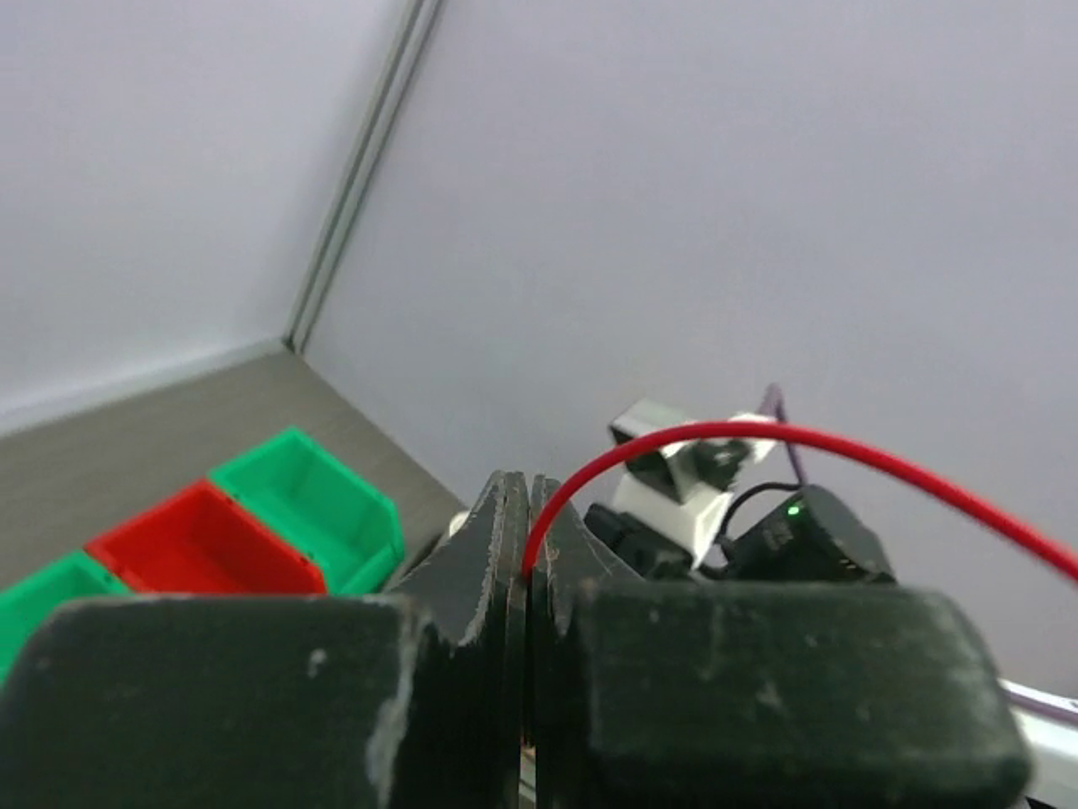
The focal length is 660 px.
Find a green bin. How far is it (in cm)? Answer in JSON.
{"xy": [305, 496], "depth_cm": 71.8}
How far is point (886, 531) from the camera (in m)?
0.70
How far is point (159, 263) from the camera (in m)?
0.69
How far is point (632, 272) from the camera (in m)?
0.74
